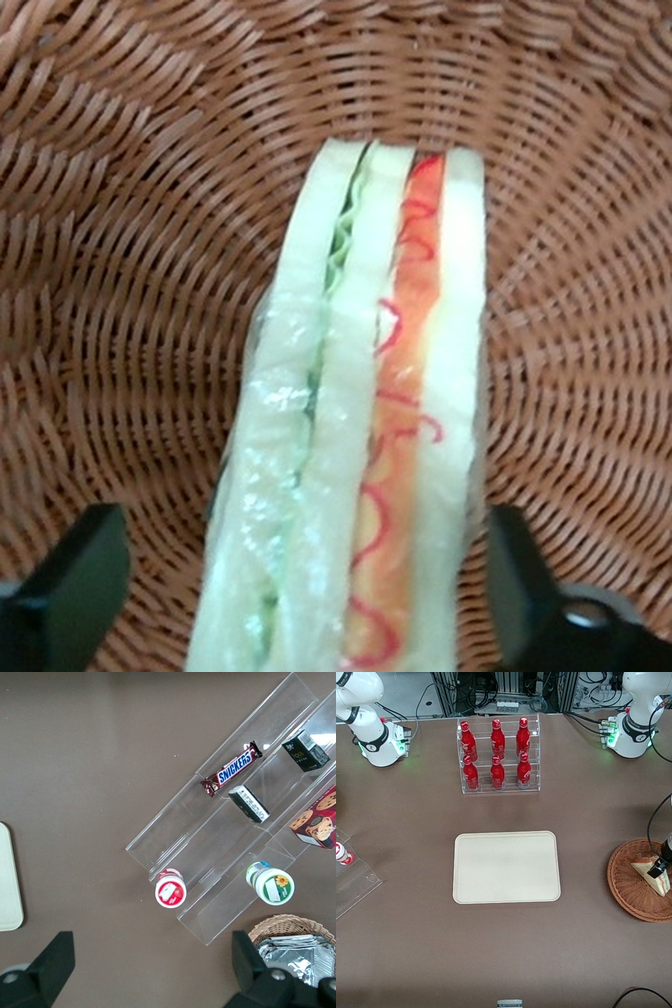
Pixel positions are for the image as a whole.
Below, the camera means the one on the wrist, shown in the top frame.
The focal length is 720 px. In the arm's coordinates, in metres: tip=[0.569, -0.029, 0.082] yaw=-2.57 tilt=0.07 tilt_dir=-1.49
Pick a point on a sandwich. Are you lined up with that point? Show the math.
Sandwich: pixel (360, 434)
Spot straight below the gripper: (310, 525)
Error right in the picture ≈ 0.011 m
Error up in the picture ≈ 0.025 m
Picture right, in the arm's axes = (cos(yaw), sin(yaw)) = (cos(-2.57), sin(-2.57)) = (-0.841, -0.541)
Picture up, in the arm's axes = (-sin(yaw), cos(yaw)) = (0.541, -0.841)
Move = error right × picture right + error up × picture up = 0.011 × (-0.841, -0.541) + 0.025 × (0.541, -0.841) = (0.004, -0.027) m
Target = tip + move = (0.569, -0.029) + (0.004, -0.027) = (0.573, -0.056) m
Distance to move = √(0.004² + (-0.027)²) = 0.027 m
Lined up (within 0.02 m)? 0.027 ≥ 0.02, so no
